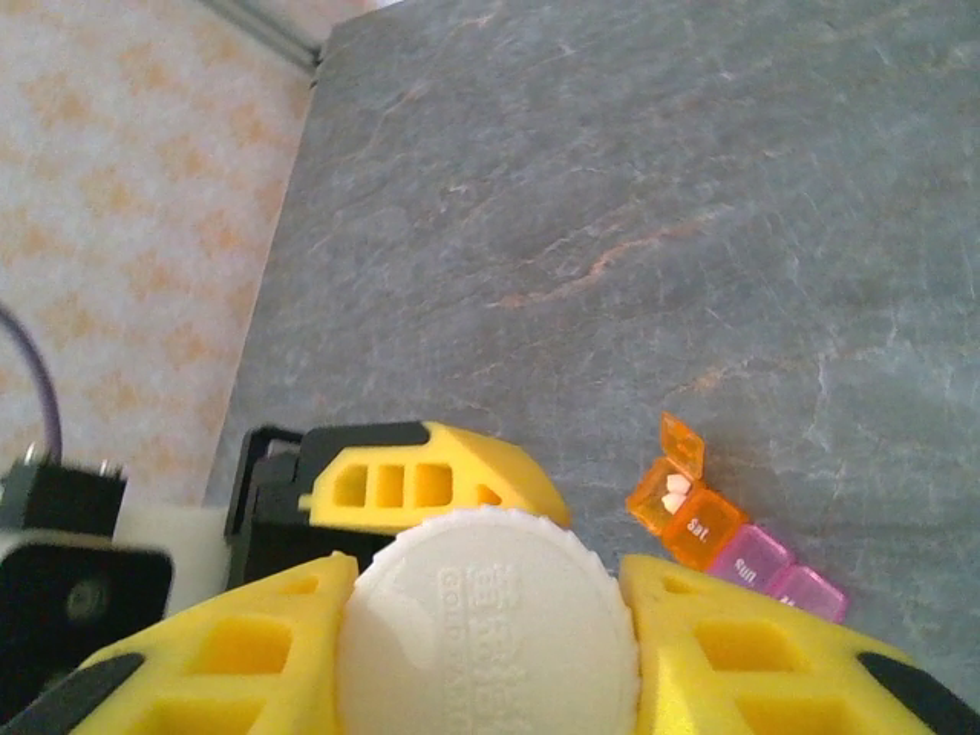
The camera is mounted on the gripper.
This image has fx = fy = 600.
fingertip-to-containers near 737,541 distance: 251 mm.
